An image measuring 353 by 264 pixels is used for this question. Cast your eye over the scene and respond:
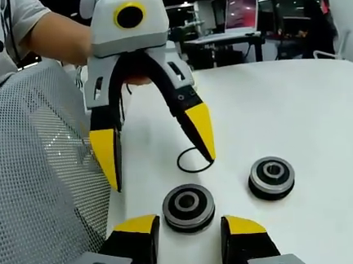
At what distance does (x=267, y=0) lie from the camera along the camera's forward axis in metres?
2.426

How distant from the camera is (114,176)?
119mm

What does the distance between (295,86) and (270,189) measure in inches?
12.57

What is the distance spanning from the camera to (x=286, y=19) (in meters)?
1.901

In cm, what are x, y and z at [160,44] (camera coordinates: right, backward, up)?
(-1.8, -16.9, 9.4)

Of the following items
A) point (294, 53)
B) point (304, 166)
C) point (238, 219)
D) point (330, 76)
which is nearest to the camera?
point (238, 219)

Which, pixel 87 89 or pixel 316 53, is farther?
pixel 316 53

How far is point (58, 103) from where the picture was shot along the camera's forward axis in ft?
0.645

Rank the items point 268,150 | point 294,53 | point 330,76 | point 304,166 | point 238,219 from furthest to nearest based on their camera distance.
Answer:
point 294,53
point 330,76
point 268,150
point 304,166
point 238,219

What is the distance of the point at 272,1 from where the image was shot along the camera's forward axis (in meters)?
2.346

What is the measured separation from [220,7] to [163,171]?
4.631 m

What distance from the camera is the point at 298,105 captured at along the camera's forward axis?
0.820 feet

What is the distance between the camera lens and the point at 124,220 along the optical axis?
144 mm

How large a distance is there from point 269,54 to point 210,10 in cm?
319.1

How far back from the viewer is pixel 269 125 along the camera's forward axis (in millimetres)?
221

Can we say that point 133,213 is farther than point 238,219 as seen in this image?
Yes

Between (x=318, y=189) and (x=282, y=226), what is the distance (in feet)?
0.186

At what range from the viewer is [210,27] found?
376.2cm

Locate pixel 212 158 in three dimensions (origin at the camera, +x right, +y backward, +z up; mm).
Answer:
(30, -139, -22)

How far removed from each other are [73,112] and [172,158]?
0.514ft

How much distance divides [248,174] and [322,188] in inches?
3.19

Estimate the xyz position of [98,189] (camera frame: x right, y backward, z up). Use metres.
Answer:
(-0.095, -0.185, -0.070)

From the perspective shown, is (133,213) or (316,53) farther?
(316,53)
